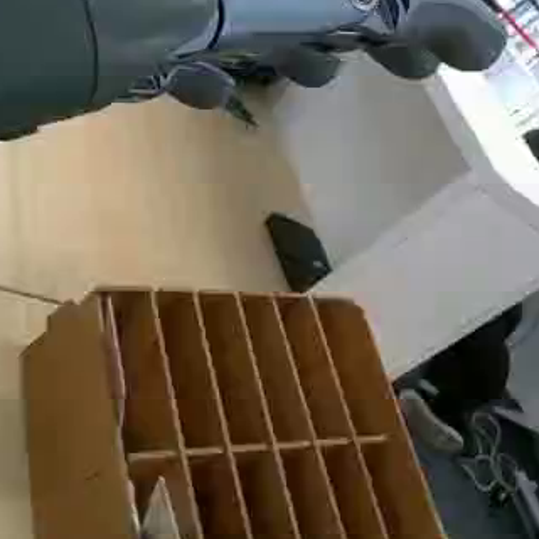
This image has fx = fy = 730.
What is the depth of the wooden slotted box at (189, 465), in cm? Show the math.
Actual span ≈ 21.5 cm
Edges: (31, 465), (418, 465)
Apparent span = 418 − 31 = 387 px
Distance from the camera = focal length × actual span ÷ apparent span = 730 × 21.5 ÷ 387 = 40.6 cm
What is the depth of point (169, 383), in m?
0.39
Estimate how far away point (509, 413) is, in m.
2.54
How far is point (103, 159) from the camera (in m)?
0.61
